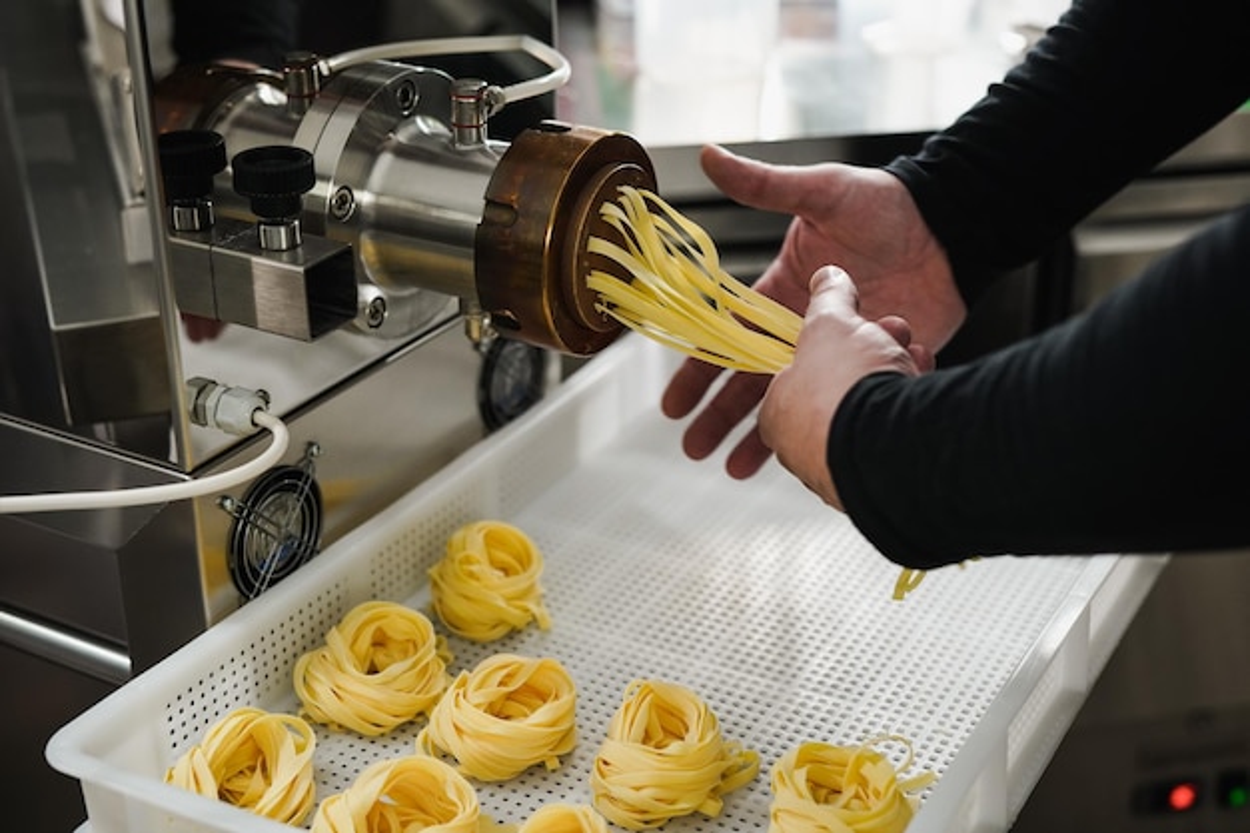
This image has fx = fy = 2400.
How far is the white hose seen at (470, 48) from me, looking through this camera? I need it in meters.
1.438 meters.
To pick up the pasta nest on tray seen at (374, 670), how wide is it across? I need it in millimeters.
89 millimeters.
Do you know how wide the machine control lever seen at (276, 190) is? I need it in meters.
0.041 meters.
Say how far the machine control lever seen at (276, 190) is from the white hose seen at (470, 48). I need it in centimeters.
21.6 centimeters.
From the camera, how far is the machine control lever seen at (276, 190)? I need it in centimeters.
127.1 centimeters.
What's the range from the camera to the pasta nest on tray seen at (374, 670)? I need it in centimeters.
140.4 centimeters.
